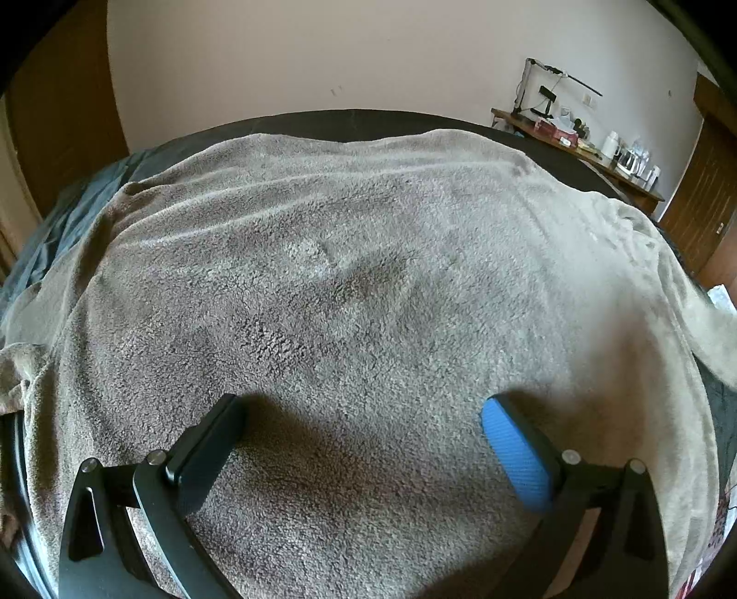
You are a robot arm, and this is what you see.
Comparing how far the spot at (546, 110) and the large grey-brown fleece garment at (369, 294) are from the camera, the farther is the spot at (546, 110).
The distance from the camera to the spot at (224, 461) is 2.8 in.
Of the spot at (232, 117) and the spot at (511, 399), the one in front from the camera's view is the spot at (511, 399).
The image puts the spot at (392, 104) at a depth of 50.4 in.
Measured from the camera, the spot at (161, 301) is 4.4 in away.
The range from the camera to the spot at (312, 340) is 4.3 in.
